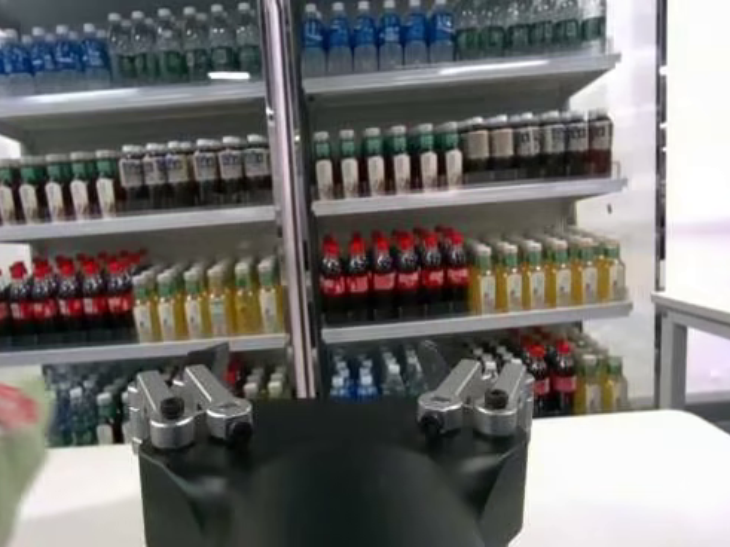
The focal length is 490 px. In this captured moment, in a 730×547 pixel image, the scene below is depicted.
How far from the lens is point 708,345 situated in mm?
2125

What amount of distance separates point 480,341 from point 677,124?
4.034ft

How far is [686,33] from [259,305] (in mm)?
1929

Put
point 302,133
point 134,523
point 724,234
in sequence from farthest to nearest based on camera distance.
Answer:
point 724,234 → point 302,133 → point 134,523

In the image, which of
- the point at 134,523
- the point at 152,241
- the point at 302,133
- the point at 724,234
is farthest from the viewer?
the point at 724,234

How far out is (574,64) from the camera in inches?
56.06

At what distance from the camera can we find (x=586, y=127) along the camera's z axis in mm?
1418

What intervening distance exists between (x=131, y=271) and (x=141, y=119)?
0.493m

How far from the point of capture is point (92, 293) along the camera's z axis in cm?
136.7

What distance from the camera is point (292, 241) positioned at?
1.275m

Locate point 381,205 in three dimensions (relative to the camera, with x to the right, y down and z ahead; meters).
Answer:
(0.043, -0.188, 1.389)

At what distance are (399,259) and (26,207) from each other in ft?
3.541

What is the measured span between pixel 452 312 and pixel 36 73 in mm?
1374

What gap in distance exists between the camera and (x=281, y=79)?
4.066ft

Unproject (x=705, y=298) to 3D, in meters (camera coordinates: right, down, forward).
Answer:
(0.801, 0.058, 1.204)

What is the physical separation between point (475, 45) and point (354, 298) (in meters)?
0.801

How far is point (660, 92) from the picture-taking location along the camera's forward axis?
1288 millimetres

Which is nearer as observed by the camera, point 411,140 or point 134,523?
point 134,523

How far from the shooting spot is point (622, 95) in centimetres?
145.0

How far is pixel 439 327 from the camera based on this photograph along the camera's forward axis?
1.390 meters

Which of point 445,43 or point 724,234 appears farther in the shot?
point 724,234

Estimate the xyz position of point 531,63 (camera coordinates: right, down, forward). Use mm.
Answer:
(465, -589, 1414)

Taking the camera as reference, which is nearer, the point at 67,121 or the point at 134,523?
the point at 134,523
